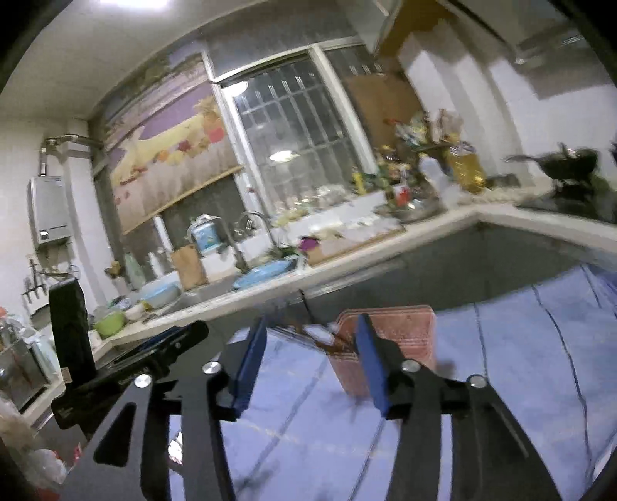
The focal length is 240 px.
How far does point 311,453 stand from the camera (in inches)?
10.92

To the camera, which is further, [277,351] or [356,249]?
[356,249]

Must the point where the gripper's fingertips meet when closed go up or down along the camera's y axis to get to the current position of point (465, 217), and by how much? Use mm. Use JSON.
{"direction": "up", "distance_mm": 207}

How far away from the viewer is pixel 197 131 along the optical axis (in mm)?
1224

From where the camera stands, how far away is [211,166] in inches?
50.49

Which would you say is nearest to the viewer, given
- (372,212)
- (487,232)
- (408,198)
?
(487,232)

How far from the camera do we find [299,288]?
0.812 meters

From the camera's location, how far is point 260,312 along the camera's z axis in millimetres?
837

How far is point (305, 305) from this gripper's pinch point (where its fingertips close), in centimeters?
70.8

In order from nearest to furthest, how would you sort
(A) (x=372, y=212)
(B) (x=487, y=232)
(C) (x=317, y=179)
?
(B) (x=487, y=232) < (A) (x=372, y=212) < (C) (x=317, y=179)

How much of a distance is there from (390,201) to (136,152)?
1.744 meters

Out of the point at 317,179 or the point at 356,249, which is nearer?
the point at 356,249

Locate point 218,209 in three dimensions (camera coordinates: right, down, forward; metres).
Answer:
(-0.563, -0.328, 1.363)

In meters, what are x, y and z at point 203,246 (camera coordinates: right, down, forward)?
(-0.642, -0.100, 1.320)

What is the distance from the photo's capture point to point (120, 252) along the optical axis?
139.0 cm

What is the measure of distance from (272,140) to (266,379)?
1412mm

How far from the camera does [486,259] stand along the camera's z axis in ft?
2.573

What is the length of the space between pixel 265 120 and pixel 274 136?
139 millimetres

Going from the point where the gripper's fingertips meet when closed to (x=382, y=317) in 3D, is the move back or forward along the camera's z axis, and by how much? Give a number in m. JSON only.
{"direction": "forward", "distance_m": 0.251}

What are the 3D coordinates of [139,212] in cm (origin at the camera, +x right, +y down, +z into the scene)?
(-119.7, -35.3, 132.6)

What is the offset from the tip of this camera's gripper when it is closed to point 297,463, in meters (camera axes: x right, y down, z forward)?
(-0.020, 0.267, 0.134)

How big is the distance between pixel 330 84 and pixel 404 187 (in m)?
0.812

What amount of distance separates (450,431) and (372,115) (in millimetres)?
1526

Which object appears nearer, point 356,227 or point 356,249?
point 356,249

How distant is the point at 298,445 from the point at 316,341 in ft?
0.600

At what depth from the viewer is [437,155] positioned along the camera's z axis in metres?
1.029

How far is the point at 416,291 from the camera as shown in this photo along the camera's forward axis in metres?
0.812
